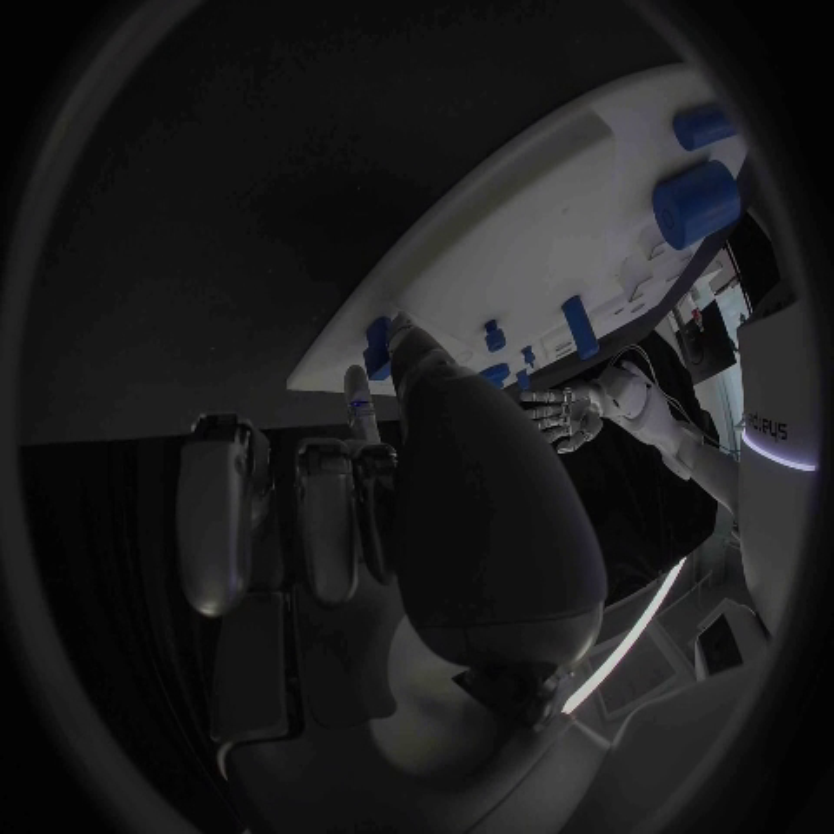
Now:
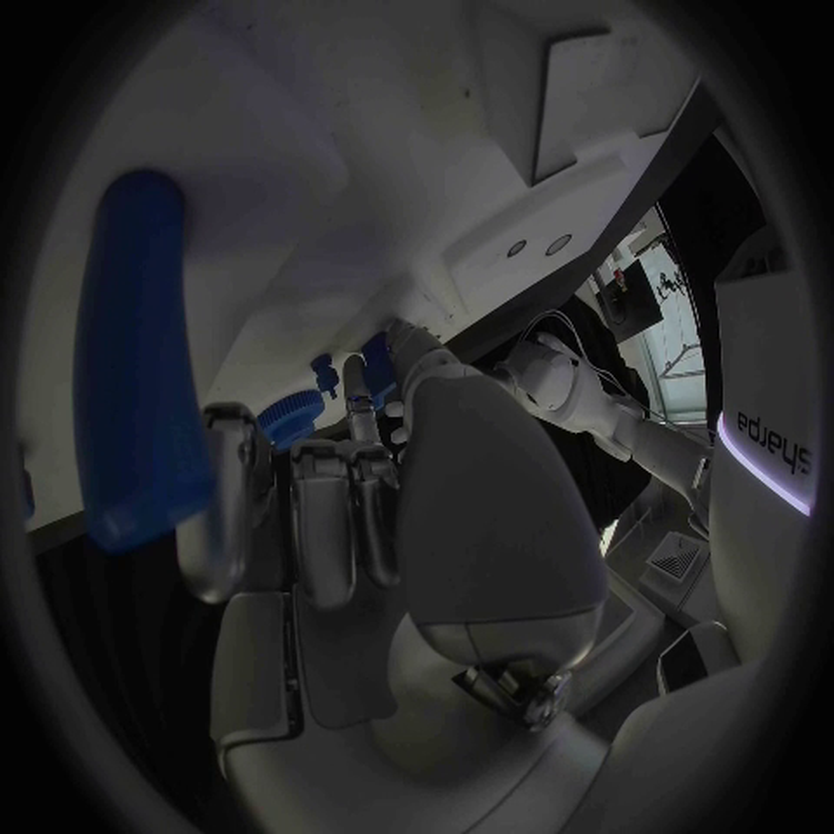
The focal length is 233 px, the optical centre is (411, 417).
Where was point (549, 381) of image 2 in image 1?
[628, 394]
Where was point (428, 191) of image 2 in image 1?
[596, 295]
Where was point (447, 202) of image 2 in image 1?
[600, 297]
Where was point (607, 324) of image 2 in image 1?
[685, 363]
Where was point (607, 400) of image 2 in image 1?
[673, 422]
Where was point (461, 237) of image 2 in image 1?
[598, 306]
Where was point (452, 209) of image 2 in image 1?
[600, 299]
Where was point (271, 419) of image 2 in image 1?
[490, 374]
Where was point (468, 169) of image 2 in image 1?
[609, 289]
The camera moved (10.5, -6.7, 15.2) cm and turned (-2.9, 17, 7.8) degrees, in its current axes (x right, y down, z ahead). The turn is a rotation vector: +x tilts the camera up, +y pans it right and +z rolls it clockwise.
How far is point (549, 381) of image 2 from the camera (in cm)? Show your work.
Match in image 1: (628, 394)
Lens distortion: too large to triangulate
Depth by eye ≈ 29.2 cm
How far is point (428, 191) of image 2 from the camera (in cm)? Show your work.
Match in image 1: (596, 295)
Lens distortion: too large to triangulate
Depth by eye ≈ 6.4 cm
